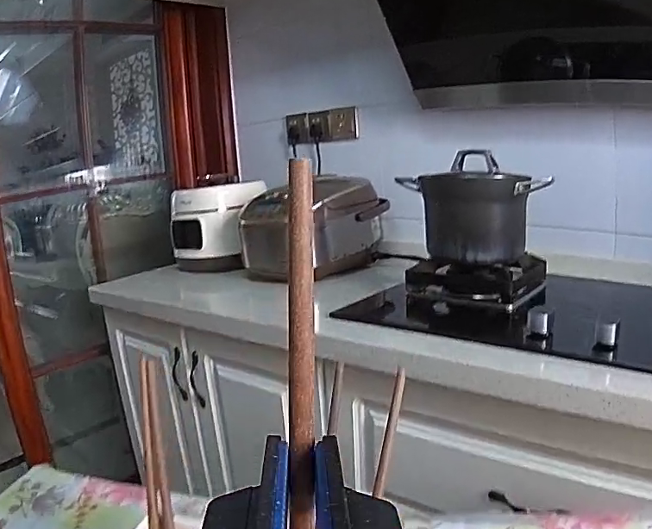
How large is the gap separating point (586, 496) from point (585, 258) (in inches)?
24.55

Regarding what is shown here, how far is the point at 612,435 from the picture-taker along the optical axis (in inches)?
22.09

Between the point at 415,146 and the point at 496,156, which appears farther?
the point at 415,146

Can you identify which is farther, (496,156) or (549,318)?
(496,156)

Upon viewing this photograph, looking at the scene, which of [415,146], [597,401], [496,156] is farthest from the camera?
[415,146]

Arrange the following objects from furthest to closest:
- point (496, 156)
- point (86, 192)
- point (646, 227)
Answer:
point (86, 192)
point (496, 156)
point (646, 227)

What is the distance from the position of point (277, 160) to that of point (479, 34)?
80.6 centimetres

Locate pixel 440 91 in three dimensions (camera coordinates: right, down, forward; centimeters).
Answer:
(25.4, -38.8, 112.7)

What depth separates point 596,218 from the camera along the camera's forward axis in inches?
41.60

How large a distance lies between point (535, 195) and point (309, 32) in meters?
0.785

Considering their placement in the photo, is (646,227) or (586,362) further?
(646,227)

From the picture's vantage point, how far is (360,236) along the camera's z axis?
48.42 inches

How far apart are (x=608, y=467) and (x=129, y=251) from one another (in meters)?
1.465

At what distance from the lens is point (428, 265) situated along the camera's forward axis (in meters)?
0.966

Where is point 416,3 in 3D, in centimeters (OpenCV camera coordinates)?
(19.0, -54.2, 99.5)

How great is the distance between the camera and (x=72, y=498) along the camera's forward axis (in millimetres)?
541

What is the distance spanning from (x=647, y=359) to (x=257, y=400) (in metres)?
0.694

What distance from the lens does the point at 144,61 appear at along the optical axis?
5.210ft

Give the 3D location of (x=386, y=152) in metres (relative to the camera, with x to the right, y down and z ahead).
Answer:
(0.159, -0.294, 1.372)

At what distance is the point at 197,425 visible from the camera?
1155 mm

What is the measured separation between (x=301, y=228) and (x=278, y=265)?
1.047 m

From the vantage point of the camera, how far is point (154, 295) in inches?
46.44

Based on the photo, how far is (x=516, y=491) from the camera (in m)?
0.665
